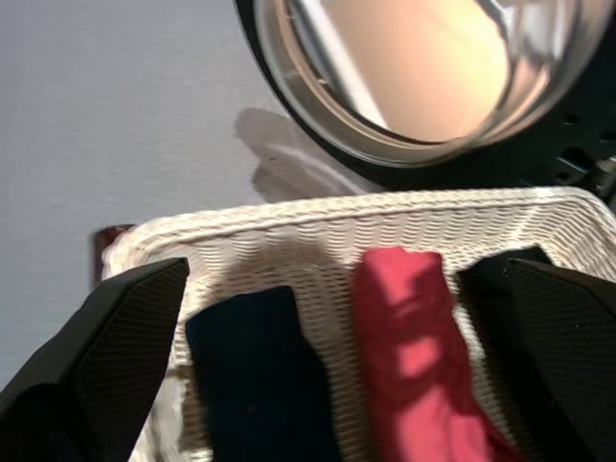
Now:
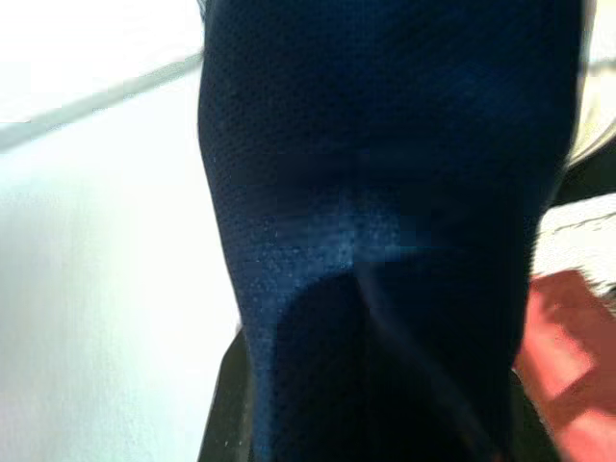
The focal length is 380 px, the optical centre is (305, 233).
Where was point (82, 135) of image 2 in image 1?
out of view
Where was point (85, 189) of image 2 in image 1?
out of view
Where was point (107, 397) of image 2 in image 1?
out of view
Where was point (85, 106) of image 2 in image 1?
out of view
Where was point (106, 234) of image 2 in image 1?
out of view
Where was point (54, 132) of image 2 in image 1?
out of view
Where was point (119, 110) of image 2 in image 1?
out of view
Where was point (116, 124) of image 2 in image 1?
out of view
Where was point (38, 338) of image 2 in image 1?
out of view
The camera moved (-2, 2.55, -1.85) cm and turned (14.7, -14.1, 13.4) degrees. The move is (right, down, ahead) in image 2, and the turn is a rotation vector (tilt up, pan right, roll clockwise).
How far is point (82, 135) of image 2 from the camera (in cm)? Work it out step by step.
In image 1: out of view, so can't triangulate
Depth ≈ 145.5 cm
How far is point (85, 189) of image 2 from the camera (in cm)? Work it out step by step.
In image 1: out of view, so can't triangulate
Depth ≈ 120.9 cm
